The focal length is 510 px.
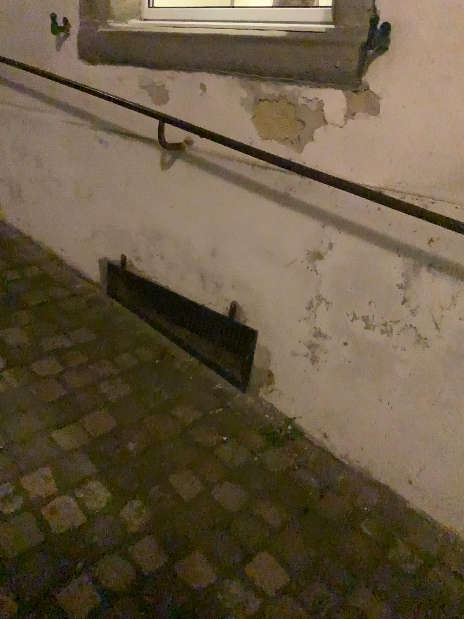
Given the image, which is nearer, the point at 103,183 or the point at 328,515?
the point at 328,515

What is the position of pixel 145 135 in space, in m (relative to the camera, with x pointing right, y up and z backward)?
(-0.30, 0.58, -1.79)

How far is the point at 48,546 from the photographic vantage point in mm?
1170

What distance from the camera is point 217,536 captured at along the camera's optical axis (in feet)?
4.18

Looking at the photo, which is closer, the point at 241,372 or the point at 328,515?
the point at 328,515

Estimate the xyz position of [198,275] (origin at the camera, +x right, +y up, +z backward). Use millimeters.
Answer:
(-115, 95, -1793)

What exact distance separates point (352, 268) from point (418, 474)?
60cm

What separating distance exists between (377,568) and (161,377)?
88 cm

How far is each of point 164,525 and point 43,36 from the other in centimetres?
189

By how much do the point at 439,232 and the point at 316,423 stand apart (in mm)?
725

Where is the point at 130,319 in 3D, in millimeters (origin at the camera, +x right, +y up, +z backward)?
(-402, -66, -2051)

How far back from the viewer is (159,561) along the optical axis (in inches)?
46.8

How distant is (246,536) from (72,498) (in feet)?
1.46

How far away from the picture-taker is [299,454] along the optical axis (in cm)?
157

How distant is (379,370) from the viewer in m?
1.43

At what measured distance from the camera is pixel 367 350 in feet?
4.72

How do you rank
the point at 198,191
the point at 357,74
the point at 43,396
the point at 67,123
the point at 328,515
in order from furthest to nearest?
the point at 67,123, the point at 198,191, the point at 43,396, the point at 328,515, the point at 357,74

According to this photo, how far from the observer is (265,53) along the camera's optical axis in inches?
55.0

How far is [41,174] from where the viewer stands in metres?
2.28

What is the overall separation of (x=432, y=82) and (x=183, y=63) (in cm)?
79

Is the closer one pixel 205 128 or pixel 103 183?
pixel 205 128

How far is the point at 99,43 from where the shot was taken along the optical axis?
185 cm

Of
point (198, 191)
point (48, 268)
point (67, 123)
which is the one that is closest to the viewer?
point (198, 191)
